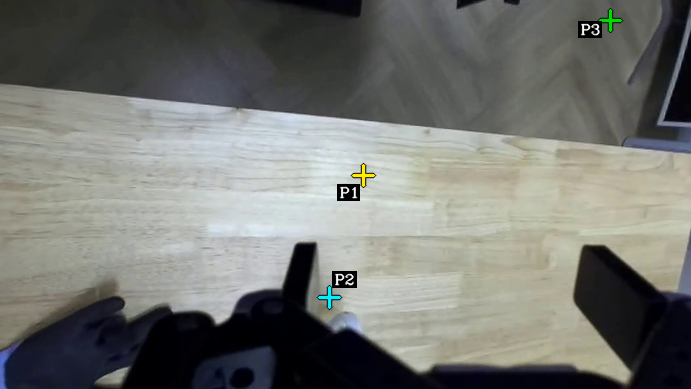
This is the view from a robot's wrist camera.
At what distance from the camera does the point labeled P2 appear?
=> roughly 58.7 centimeters
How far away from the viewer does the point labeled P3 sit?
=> roughly 183.9 centimeters
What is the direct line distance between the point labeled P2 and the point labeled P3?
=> roughly 180.9 centimeters
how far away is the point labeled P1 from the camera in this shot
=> roughly 57.6 centimeters
